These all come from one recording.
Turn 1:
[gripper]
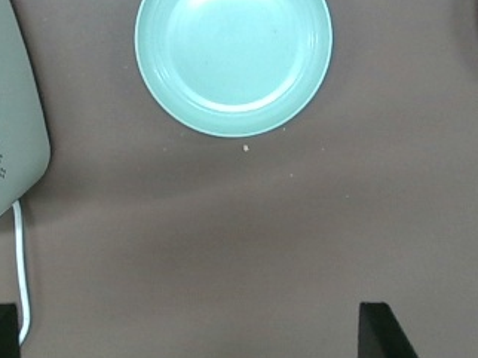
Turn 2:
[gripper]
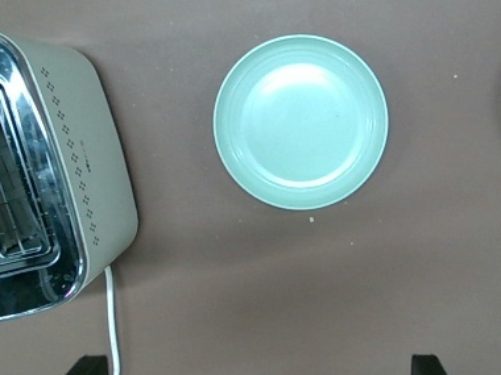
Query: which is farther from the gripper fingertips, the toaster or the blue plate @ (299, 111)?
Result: the blue plate
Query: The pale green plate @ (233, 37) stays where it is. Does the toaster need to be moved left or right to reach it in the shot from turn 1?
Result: right
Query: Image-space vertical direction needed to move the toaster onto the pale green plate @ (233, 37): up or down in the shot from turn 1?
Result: up
